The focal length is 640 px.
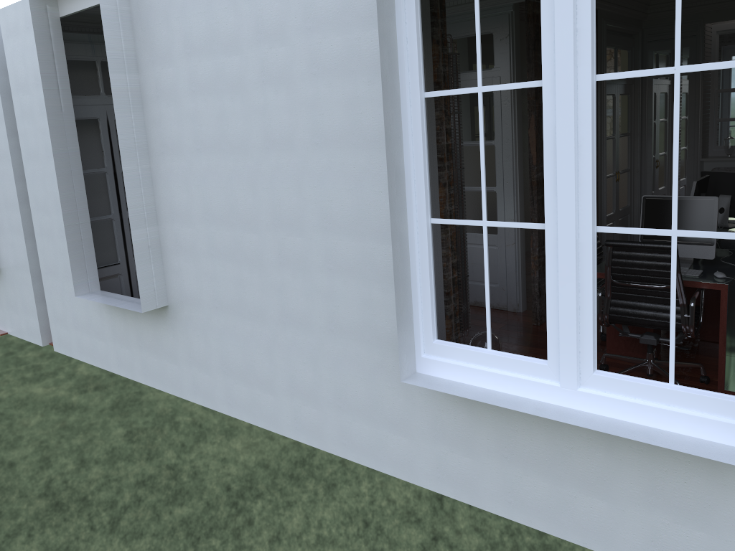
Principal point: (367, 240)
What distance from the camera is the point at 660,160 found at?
331 inches

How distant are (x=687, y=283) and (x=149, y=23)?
3.79 m

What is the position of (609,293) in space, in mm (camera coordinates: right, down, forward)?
(1585, 348, 4160)

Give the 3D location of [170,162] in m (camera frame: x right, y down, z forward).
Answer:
(-1.29, -0.51, 4.17)

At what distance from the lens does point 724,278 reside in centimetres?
402

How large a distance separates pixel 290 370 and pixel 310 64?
1764mm

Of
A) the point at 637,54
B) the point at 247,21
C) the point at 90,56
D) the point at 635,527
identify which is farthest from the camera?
the point at 637,54

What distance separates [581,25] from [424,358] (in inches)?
61.4

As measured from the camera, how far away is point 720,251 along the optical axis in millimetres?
4730

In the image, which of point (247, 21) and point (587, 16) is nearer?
point (587, 16)

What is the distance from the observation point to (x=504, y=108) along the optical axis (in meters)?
5.70

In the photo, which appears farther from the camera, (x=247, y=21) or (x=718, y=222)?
(x=718, y=222)

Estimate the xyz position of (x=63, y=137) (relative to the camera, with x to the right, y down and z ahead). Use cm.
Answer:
(-229, -77, 479)

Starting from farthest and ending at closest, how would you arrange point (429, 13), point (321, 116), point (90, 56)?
point (90, 56) > point (429, 13) > point (321, 116)

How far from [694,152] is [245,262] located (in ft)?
18.4

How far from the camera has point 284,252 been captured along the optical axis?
362 cm

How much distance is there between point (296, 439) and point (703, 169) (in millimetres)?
5843

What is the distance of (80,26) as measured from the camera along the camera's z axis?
577cm

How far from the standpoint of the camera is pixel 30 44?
508 cm

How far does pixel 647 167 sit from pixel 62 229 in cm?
631

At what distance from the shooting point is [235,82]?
3624 millimetres

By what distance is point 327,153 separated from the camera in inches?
129

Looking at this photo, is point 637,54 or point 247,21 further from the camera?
point 637,54
